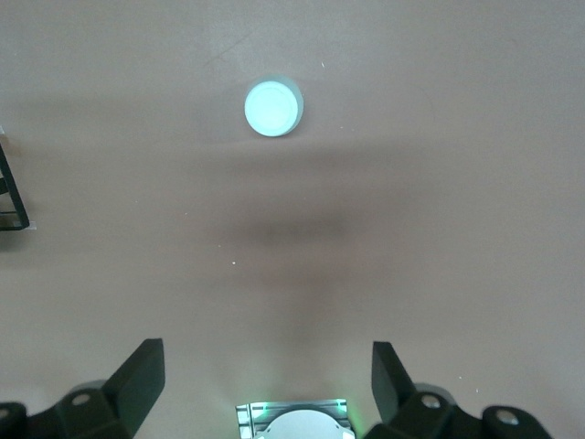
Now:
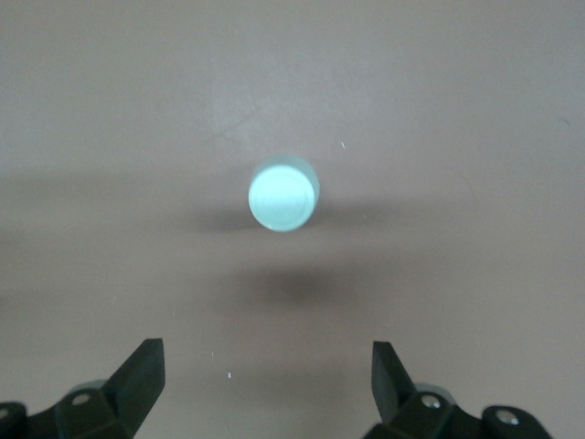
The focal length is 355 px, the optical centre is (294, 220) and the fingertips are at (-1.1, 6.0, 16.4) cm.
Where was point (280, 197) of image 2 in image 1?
[270, 108]
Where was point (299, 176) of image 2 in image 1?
[285, 90]
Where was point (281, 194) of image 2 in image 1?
[271, 106]
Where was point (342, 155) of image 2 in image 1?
[322, 74]
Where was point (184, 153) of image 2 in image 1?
[186, 74]
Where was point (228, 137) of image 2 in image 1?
[224, 59]
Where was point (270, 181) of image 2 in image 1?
[261, 94]
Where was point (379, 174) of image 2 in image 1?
[354, 90]
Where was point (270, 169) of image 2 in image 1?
[261, 85]
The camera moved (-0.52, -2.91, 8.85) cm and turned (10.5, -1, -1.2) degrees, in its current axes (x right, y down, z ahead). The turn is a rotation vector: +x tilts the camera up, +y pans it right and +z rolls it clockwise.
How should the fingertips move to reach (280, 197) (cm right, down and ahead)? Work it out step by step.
In image 1: (270, 108)
Lens distortion: small
With the camera's turn undone = (270, 108) rotated by (-10.5, 1, 1.2) degrees = (279, 176)
Parallax in y = 176 − 197 = -21 px
Pixels from centre = 176 − 220 = -44 px
Depth = (focal length × move down − pixels from centre × move ahead) / parallax = (355 × (-2.91) − (-44) × 8.85) / (-21) = (-1033.05 − (-389.4)) / (-21) = -643.65 / (-21) = 30.6 cm
Right of the camera = (x − centre x) × depth / focal length = (280 − 294) × 30.6 / 355 = -1.2 cm
Down from the camera = (y − centre y) × depth / focal length = (197 − 220) × 30.6 / 355 = -2.0 cm
Offset = (right, down, depth) − fingertips = (-1.2, -2.0, 30.6) − (-1.1, 6.0, 16.4) = (-0.1, -8.0, 14.2) cm
Would closing now pinch that exact spot? no
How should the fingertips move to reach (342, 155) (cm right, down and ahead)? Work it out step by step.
In image 1: (322, 74)
Lens distortion: small
With the camera's turn undone = (322, 74) rotated by (-10.5, 1, 1.2) degrees = (329, 146)
Parallax in x = 329 − 342 = -13 px
Pixels from centre = 329 − 294 = 35 px
Depth = (focal length × move right − pixels from centre × move ahead) / parallax = (355 × (-0.52) − 35 × 8.85) / (-13) = (-184.6 − 309.75) / (-13) = -494.35 / (-13) = 38.0 cm
Right of the camera = (x − centre x) × depth / focal length = (342 − 294) × 38.0 / 355 = 5.1 cm
Down from the camera = (y − centre y) × depth / focal length = (155 − 220) × 38.0 / 355 = -7.0 cm
Offset = (right, down, depth) − fingertips = (5.1, -7.0, 38.0) − (-1.1, 6.0, 16.4) = (6.2, -13.0, 21.6) cm
Would closing now pinch that exact spot? no
